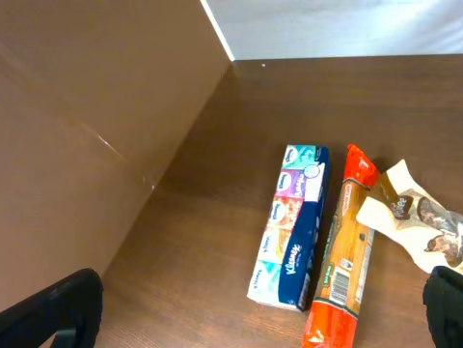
Looking at a transparency of this image from its reverse side, is the orange pasta packet at pixel column 335, row 309 to the right or left?

Left

After swapping the orange pasta packet at pixel column 335, row 309 with the beige snack packet at pixel column 444, row 238, is the orange pasta packet at pixel column 335, row 309 on the left or right side of the beige snack packet at pixel column 444, row 238, as seen by the camera?

Right

For the quickest grab of the beige snack packet at pixel column 444, row 238, should the gripper parked at the left or right edge of the picture be used?

Right

